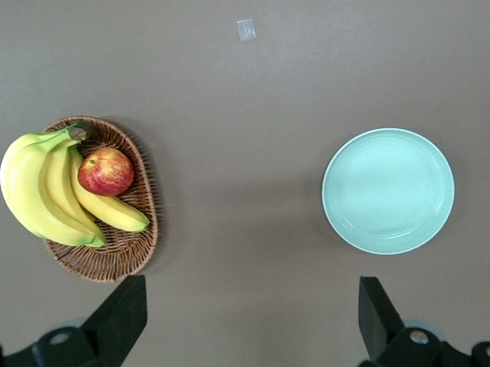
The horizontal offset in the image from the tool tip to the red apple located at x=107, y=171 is 23.9 cm to the left.
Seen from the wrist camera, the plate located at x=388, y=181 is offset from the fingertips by 18.4 cm to the right.
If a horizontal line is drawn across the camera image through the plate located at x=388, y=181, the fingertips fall below it.
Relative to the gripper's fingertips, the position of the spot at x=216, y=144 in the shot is higher.
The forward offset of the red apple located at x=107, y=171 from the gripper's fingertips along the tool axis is 36.4 cm.
